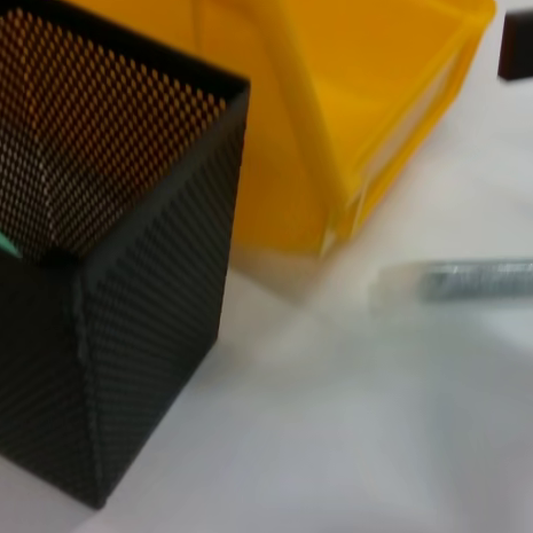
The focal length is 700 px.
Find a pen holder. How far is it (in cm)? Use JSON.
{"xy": [72, 271], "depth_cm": 12.6}
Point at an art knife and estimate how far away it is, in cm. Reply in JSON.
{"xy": [522, 277], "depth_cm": 27.1}
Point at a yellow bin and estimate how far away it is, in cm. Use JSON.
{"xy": [371, 86], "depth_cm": 32.8}
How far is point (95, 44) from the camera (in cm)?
17.9
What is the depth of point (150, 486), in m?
0.212
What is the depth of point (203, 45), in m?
0.206
